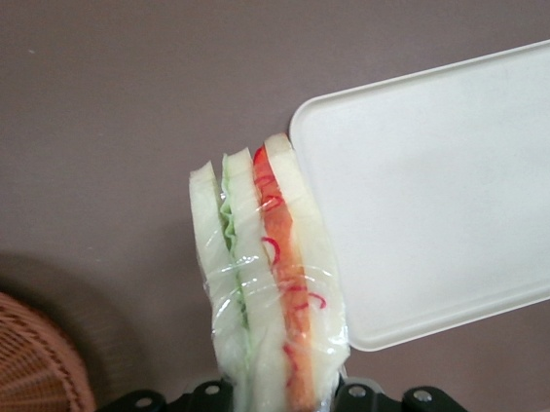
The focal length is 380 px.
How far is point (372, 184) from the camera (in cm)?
38.4
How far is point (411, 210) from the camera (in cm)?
39.3
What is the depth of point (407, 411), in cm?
10.5
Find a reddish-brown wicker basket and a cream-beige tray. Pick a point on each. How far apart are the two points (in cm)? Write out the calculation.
Reddish-brown wicker basket: at (34, 376), depth ≈ 36.4 cm
Cream-beige tray: at (466, 185), depth ≈ 39.6 cm
Difference across the image ≈ 47.1 cm
Depth difference = 39.6 - 36.4 = 3.2 cm
Distance = √(difference across the image² + depth difference²) = √(47.1² + 3.2²) = 47.2 cm
